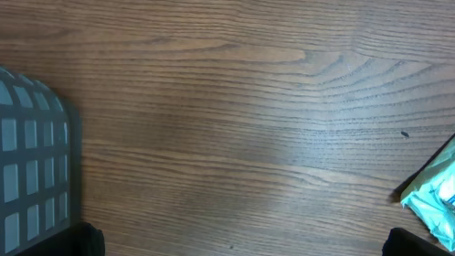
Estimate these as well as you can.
the grey grid basket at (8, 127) L-R distance from jaws (m) = 0.166 to the left
